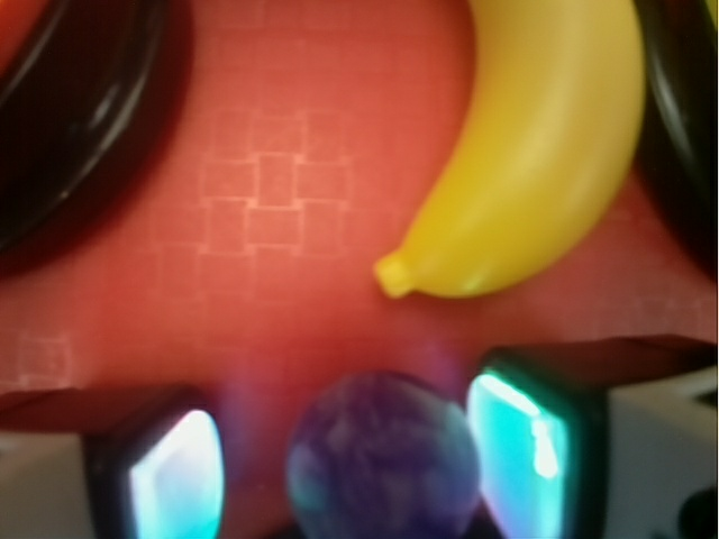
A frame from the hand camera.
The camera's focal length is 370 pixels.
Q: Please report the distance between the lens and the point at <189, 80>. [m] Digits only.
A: 0.067
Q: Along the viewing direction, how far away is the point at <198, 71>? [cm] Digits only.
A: 6.7
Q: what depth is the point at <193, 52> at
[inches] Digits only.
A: 2.6
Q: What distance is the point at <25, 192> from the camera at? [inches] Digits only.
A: 2.0
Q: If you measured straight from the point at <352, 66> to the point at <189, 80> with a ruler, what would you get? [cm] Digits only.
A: 3.0
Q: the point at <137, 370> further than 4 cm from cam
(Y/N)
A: Y
